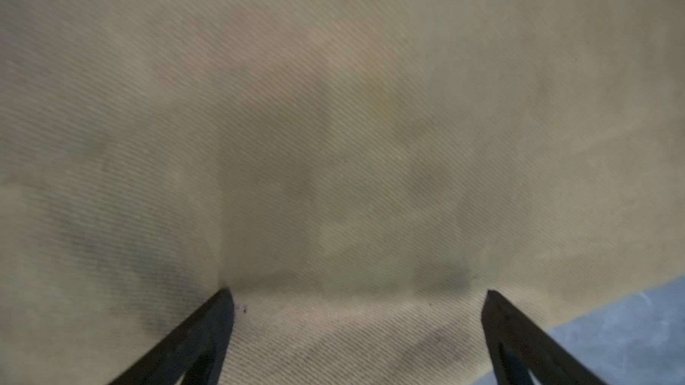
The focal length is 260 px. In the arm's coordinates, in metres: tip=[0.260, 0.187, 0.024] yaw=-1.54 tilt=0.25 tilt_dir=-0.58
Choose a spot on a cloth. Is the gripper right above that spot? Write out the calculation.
Cloth: pixel (358, 128)
Spot straight below the gripper: (354, 277)
Offset right in the picture ≈ 0.001 m
Offset up in the picture ≈ 0.060 m
Picture right, in the arm's axes = (cos(yaw), sin(yaw)) = (cos(-1.54), sin(-1.54)) = (0.031, -1.000)
Picture up, in the arm's axes = (-sin(yaw), cos(yaw)) = (1.000, 0.031)
Move = offset right × picture right + offset up × picture up = 0.001 × (0.031, -1.000) + 0.060 × (1.000, 0.031) = (0.060, 0.001) m
New position = tip + move = (0.260, 0.187) + (0.060, 0.001) = (0.320, 0.188) m
Distance to move = √(0.060² + 0.001²) = 0.060 m
Lined up (within 0.02 m)? 0.060 ≥ 0.02, so no
